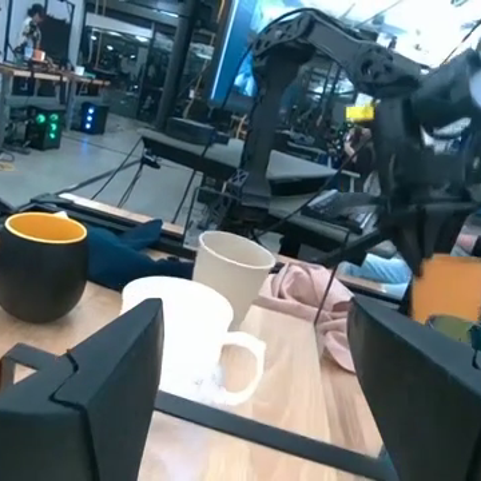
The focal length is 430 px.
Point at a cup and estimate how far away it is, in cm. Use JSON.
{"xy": [35, 275], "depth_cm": 46.1}
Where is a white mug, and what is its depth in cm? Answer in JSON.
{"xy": [237, 271], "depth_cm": 45.9}
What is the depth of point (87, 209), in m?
0.888
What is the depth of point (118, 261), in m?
0.631
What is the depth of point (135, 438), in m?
0.082
